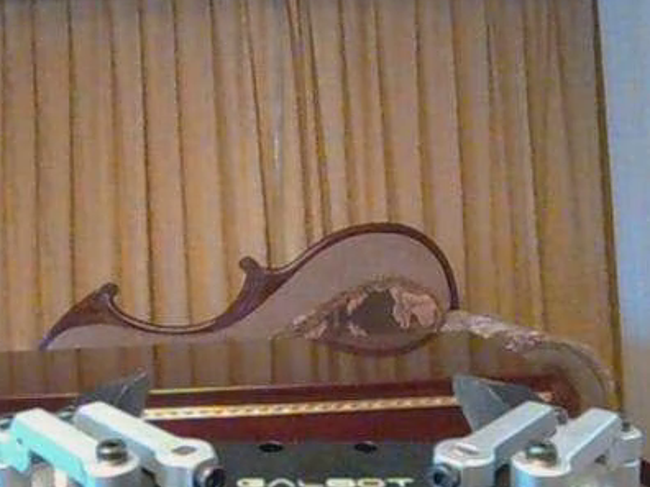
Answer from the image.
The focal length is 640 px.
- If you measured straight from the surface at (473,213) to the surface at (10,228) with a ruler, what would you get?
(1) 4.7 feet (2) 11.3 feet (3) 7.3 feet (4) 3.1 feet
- (3)
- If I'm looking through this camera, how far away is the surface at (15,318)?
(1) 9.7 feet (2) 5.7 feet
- (1)
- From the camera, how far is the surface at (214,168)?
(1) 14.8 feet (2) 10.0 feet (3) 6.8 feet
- (2)
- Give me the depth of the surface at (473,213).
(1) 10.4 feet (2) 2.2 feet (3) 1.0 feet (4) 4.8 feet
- (1)
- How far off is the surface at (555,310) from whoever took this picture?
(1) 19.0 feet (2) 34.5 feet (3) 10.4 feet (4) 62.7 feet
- (3)
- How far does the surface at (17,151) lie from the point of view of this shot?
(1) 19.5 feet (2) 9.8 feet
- (2)
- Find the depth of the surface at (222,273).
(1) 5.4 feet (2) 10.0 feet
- (2)
